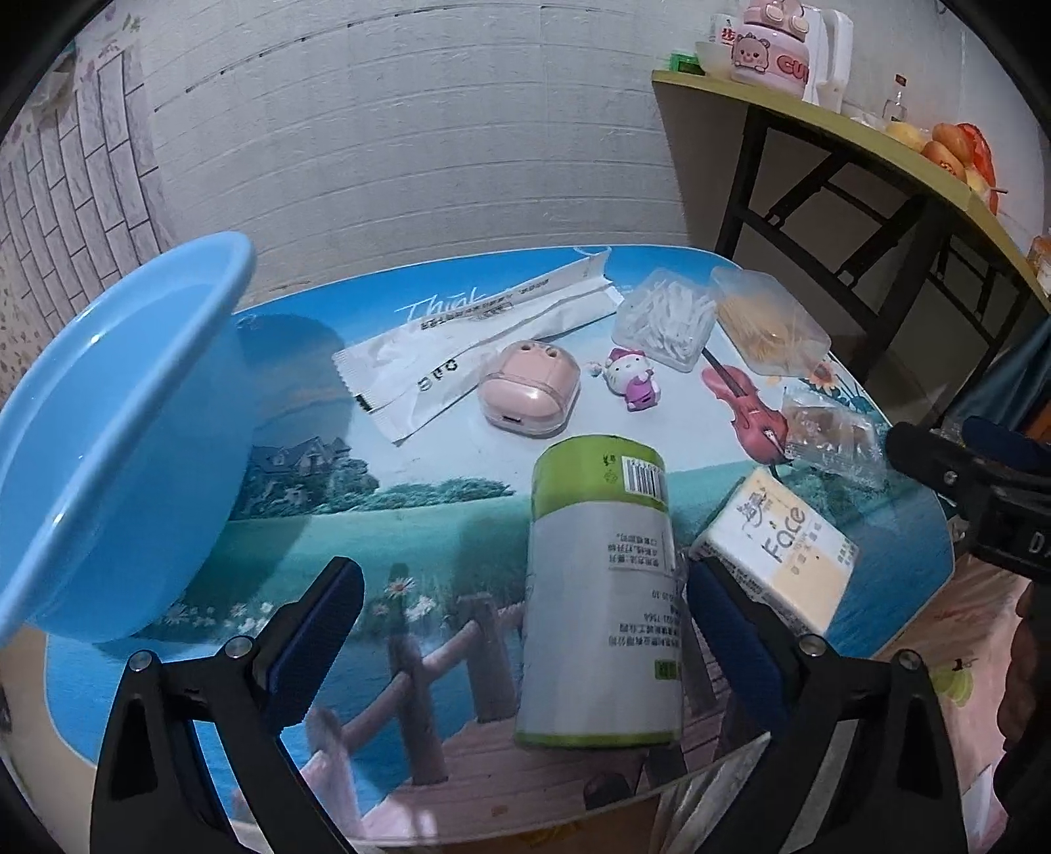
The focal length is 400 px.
Of the small pink figurine at (629, 372) and the green-and-white canister at (603, 656), which is a longer way from the camera?
the small pink figurine
Planning a pinch grasp: is the small pink figurine at (629, 372) narrower than the 1 cm finger gap?
no
